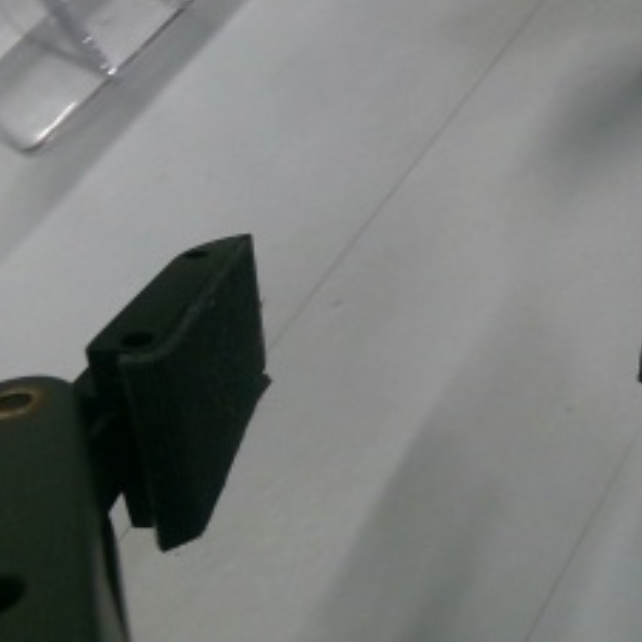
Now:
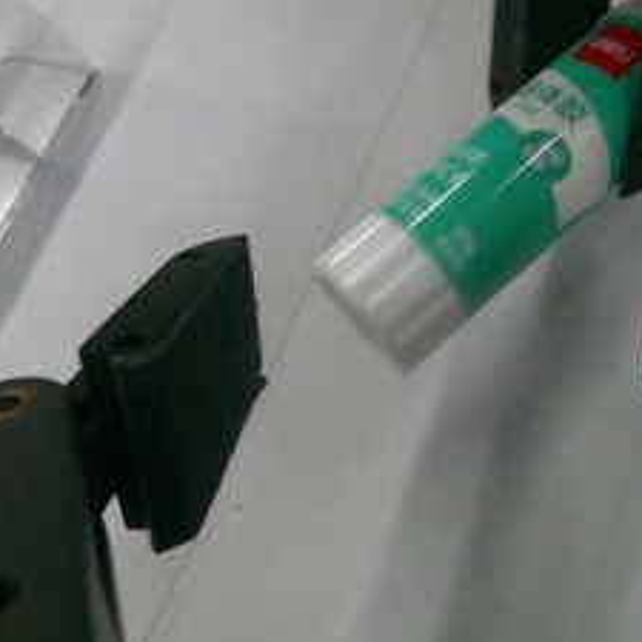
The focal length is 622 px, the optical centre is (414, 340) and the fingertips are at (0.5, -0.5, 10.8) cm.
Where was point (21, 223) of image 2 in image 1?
[156, 53]
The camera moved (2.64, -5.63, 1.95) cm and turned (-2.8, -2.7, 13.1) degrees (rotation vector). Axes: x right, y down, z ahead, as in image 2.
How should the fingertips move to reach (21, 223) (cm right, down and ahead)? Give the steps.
Match in image 1: (156, 53)
Lens distortion: small
Corrected for the turn = (156, 53) rotated by (2.8, 2.7, -13.1) degrees = (123, 85)
Parallax in y = 85 - 223 = -138 px
Pixels from centre = 85 - 340 = -255 px
Depth = (focal length * move down - pixels from centre * move ahead) / parallax = (622 * (-5.63) - (-255) * 1.95) / (-138) = (-3501.86 - (-497.25)) / (-138) = -3004.61 / (-138) = 21.8 cm
Right of the camera: about -14.0 cm
Down from the camera: about -4.1 cm
From the fingertips = (right, down, depth) - fingertips = (-14.0, -4.1, 21.8) - (0.5, -0.5, 10.8) = (-14.5, -3.6, 11.0) cm
Would closing now pinch that exact spot? no
